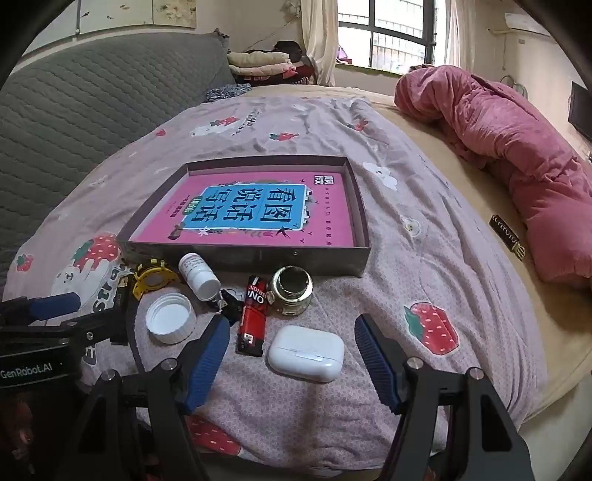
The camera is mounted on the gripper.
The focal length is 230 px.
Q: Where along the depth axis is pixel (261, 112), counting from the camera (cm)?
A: 65.9 centimeters
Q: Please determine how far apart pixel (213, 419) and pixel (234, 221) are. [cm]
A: 22.5 centimeters
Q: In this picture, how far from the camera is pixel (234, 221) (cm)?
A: 28.0 centimeters
